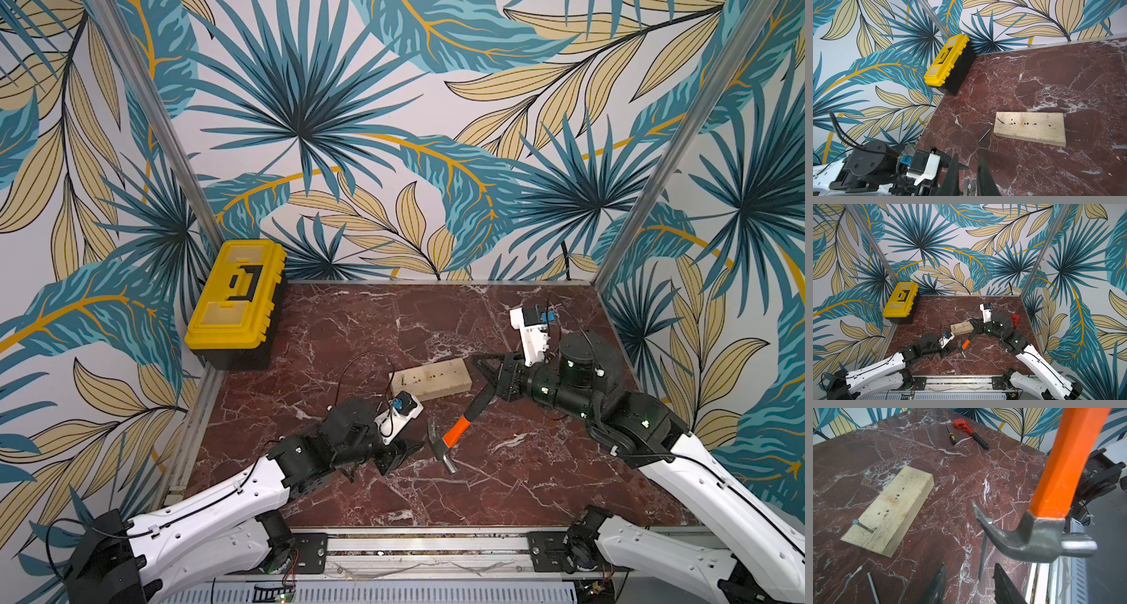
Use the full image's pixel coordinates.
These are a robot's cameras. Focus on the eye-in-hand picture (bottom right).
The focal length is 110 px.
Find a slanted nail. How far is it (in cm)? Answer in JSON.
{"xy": [864, 527], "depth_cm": 18.6}
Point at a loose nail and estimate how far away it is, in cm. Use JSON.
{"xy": [872, 587], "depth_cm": 19.6}
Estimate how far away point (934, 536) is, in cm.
26.0
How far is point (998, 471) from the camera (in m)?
0.41
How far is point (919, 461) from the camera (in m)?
0.38
